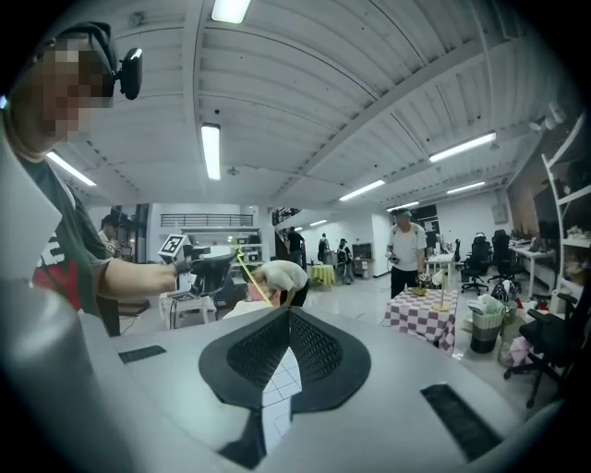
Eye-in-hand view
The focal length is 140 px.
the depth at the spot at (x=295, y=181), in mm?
2996
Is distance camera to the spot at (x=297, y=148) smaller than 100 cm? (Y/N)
N
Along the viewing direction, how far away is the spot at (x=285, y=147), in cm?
209.1
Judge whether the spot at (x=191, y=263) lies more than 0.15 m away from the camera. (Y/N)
Y
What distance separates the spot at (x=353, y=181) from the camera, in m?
3.384
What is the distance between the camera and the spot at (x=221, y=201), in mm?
3649
